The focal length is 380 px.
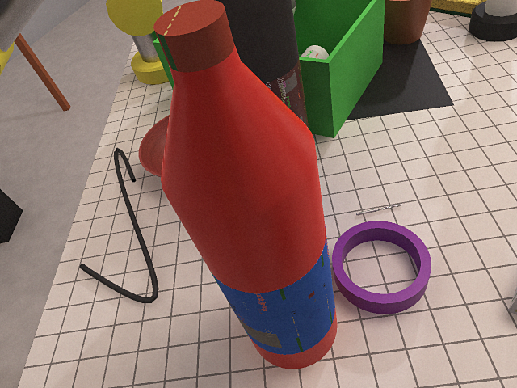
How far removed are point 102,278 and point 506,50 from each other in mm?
679

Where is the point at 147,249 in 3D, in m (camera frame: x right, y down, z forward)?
(-0.140, 0.070, 0.479)

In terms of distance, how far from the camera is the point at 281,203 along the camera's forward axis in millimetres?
185

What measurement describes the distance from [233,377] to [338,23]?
54.9 centimetres

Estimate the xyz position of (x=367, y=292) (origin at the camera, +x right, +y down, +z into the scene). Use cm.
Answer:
(10.4, 9.4, 36.3)

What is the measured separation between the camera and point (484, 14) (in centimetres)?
61.6

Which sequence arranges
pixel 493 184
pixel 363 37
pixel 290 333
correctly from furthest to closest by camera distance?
pixel 363 37 > pixel 493 184 > pixel 290 333

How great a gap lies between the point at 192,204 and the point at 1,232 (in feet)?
5.398

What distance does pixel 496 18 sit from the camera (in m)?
0.601

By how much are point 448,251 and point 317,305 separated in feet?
0.645

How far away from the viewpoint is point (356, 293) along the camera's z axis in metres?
0.365

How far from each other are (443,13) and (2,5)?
764 millimetres

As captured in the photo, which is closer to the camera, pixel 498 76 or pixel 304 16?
pixel 498 76

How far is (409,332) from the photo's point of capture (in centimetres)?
35.5

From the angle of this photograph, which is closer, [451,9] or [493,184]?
[493,184]

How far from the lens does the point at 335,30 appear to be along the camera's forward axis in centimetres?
63.8

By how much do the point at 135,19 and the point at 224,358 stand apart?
1.888 ft

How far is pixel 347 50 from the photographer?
499 mm

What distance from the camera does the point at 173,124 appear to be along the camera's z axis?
0.591 ft

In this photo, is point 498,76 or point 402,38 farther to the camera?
point 402,38

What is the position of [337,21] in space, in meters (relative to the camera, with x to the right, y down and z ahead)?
(0.129, -0.283, 0.625)

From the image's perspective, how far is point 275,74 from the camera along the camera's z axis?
0.392 m

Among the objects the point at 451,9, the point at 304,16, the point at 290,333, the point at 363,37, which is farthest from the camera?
the point at 451,9
